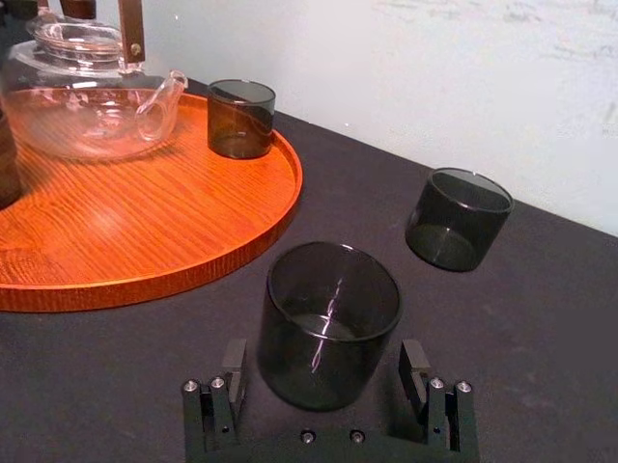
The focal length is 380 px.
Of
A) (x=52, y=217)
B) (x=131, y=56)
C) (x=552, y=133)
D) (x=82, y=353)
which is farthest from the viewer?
(x=552, y=133)

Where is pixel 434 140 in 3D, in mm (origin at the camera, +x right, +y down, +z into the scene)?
(148, -117, 457)

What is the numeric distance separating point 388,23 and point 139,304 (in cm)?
39.0

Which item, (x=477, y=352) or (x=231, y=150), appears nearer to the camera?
(x=477, y=352)

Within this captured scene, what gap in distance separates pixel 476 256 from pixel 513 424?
129 mm

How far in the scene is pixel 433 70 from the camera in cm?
42.2

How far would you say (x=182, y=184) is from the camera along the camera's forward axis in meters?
0.33

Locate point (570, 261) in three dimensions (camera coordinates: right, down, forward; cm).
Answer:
(23.7, 2.2, 34.4)

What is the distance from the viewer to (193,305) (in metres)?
0.23

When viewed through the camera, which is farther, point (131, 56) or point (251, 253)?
point (131, 56)

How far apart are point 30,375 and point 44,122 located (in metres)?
0.21

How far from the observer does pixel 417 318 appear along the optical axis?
0.832ft

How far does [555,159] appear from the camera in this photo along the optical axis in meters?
0.41

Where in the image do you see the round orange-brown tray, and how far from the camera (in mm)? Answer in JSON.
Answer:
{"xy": [280, 203], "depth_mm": 332}

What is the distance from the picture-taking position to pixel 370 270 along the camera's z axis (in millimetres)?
206

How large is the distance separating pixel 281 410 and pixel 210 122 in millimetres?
286

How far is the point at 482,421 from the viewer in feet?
0.66

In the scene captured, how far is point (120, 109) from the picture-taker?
312 mm
